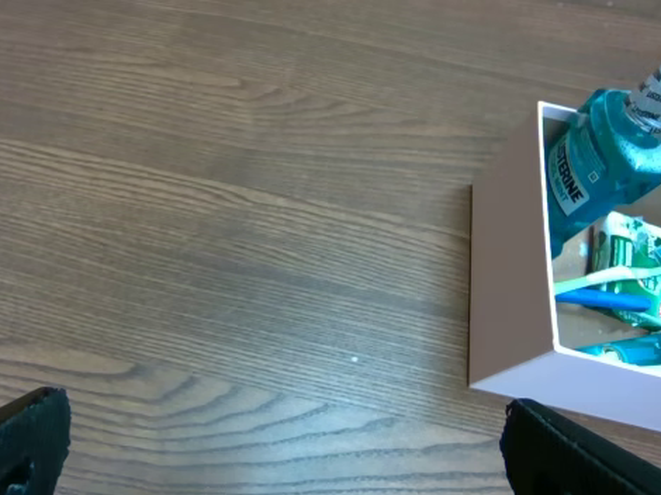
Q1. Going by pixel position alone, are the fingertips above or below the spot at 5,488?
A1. The fingertips appear above the spot at 5,488 in the image.

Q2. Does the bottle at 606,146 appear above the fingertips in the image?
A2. Yes.

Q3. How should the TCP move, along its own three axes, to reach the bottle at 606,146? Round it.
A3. For the jaws to reach the bottle at 606,146, they need to travel 20 cm right, 1 cm up and 20 cm forward.

